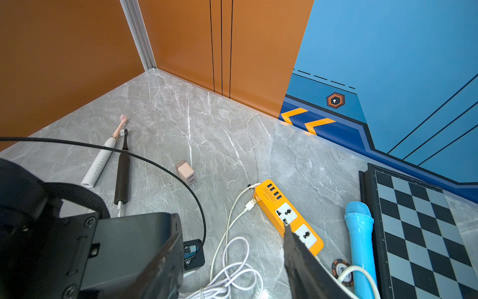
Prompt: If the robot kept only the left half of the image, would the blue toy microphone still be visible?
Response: No

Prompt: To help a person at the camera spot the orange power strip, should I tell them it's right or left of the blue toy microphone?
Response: Left

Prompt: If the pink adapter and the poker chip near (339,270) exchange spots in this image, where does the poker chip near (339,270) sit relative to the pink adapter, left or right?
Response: Left

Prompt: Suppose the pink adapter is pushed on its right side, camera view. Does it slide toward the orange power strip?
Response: No

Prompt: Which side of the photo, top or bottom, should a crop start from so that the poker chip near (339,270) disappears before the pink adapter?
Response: Bottom

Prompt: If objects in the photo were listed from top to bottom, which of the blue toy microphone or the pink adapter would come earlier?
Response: The pink adapter

